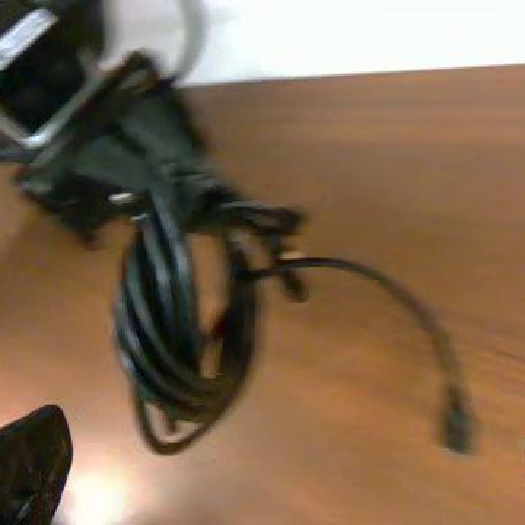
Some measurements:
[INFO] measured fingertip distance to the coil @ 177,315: 3.4 inches
